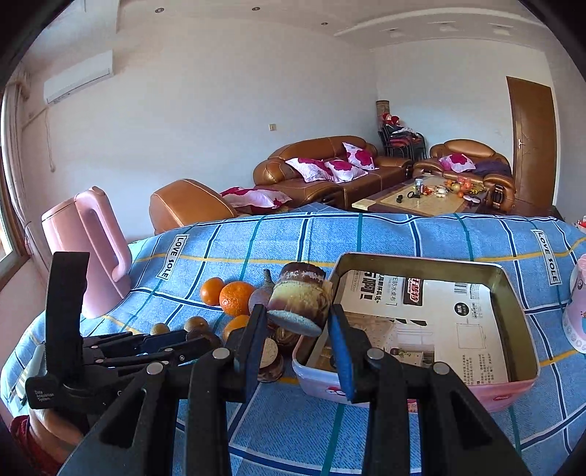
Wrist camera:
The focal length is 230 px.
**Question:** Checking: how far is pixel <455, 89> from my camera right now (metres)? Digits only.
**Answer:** 2.220

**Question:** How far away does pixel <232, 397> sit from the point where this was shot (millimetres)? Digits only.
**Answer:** 67

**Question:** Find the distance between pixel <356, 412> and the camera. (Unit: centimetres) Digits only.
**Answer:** 13.7

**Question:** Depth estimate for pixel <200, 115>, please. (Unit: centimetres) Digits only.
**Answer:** 183.8

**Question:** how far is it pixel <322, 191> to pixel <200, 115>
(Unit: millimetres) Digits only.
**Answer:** 1490

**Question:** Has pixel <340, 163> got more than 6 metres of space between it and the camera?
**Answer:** no

